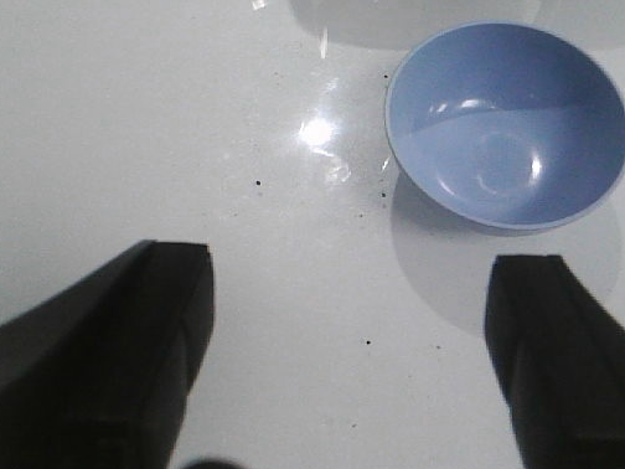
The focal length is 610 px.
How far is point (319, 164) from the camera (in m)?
0.384
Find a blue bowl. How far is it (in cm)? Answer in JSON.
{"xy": [509, 122], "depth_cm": 39.6}
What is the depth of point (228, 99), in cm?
40.7
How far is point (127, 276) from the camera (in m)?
0.097
